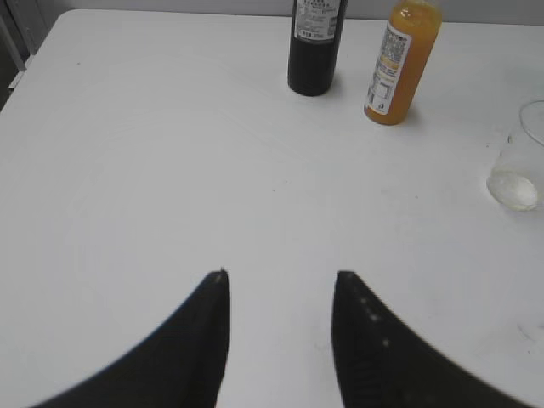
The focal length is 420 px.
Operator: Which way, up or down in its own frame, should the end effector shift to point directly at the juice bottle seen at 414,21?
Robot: up
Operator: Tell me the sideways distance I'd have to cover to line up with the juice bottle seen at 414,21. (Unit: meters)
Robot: right by 0.135 meters
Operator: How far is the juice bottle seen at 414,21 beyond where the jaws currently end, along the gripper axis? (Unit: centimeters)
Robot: around 35.2 centimeters
